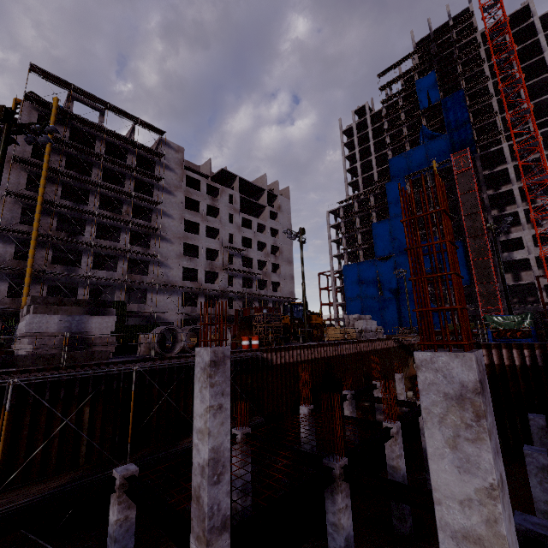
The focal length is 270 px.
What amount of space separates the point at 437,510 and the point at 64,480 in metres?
13.3

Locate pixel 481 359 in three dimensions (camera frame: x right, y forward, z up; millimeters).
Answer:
(2451, 3234, -1006)

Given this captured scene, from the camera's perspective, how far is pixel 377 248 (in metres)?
58.8

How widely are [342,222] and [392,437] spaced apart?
5999 cm

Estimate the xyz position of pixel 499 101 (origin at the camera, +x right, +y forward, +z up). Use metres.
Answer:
(43.77, 53.16, 33.47)

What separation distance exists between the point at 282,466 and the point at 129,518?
9.89m

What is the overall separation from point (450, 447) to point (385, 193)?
221 ft

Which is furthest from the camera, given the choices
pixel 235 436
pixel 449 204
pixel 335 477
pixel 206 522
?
pixel 449 204

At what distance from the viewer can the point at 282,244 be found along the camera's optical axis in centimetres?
6181

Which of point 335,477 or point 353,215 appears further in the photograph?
point 353,215

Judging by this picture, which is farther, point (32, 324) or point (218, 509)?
point (32, 324)

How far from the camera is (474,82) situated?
53.7 metres

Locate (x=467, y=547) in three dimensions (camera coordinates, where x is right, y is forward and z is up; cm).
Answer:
(196, 276, -276)

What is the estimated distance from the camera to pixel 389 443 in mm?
12641

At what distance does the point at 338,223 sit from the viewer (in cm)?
6925

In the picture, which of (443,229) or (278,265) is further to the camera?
(278,265)

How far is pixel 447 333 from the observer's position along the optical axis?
10.4 feet

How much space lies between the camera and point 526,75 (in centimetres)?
5238

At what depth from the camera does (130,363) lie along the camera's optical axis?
13695 millimetres

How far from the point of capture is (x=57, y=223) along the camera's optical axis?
36.2 meters

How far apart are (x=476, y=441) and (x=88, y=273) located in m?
39.5

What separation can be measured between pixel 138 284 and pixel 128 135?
23.4 meters

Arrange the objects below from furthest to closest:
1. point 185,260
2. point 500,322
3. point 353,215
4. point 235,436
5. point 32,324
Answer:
point 353,215, point 185,260, point 500,322, point 32,324, point 235,436
